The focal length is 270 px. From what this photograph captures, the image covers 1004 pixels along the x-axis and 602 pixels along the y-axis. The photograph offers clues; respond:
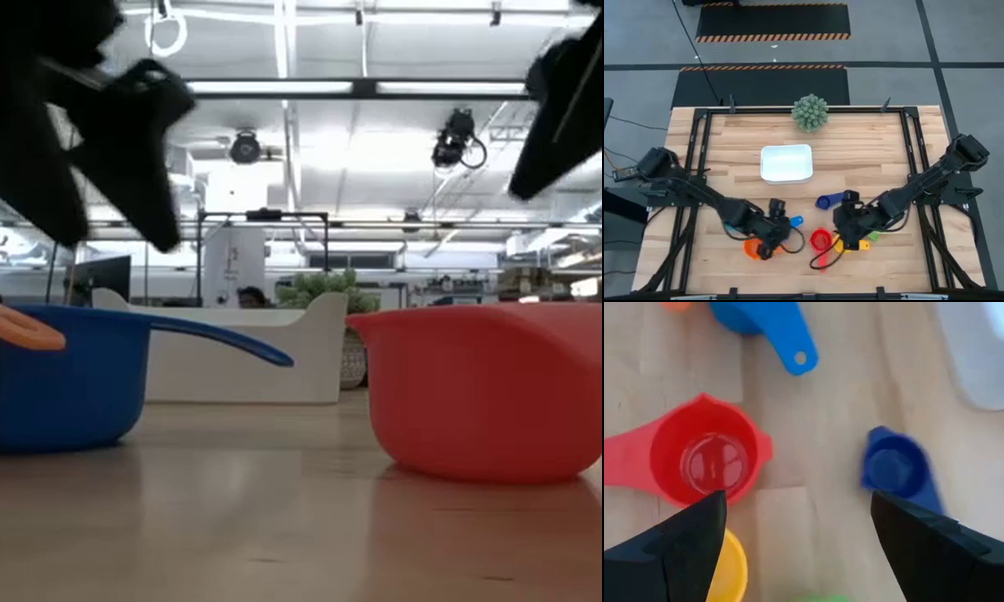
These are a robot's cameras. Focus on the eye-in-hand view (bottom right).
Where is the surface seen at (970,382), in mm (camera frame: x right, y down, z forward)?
(148, -62, 255)

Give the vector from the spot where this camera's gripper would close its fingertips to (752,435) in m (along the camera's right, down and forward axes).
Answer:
(-0.037, -0.030, 0.078)

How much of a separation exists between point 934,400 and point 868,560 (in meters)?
0.160

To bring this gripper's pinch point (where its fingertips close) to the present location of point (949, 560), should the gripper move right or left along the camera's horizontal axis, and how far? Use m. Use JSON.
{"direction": "right", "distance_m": 0.036}

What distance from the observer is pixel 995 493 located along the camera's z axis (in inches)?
9.80

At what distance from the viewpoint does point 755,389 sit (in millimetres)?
244

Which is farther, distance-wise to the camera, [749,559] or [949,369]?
[949,369]

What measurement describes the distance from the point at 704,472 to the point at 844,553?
130mm

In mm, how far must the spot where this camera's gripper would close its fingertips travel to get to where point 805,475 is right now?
119

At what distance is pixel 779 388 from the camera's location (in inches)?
9.75

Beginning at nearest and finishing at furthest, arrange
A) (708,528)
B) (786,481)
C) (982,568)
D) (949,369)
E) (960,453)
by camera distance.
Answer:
1. (982,568)
2. (708,528)
3. (786,481)
4. (960,453)
5. (949,369)

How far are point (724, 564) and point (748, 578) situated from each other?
0.023 m

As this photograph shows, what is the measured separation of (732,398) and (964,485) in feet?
0.714

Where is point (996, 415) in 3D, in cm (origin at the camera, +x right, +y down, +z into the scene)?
(18.0, -3.4, 27.0)

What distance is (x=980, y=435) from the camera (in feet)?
0.860

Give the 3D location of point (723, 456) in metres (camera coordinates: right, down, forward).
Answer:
(-0.068, 0.004, 0.218)

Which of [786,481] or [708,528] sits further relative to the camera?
[786,481]

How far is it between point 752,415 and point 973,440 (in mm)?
202

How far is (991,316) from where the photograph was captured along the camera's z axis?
222mm

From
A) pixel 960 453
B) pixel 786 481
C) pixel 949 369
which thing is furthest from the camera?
pixel 949 369

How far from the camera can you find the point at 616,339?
23.8 centimetres

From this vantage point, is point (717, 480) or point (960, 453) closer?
point (717, 480)

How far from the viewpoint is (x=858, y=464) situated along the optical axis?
23.8 centimetres

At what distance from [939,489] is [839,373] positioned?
0.448 feet

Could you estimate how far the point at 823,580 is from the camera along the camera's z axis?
0.209 metres

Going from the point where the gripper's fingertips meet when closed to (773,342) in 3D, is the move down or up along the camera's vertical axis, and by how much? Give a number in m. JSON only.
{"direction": "up", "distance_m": 0.105}

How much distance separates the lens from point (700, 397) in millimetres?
182
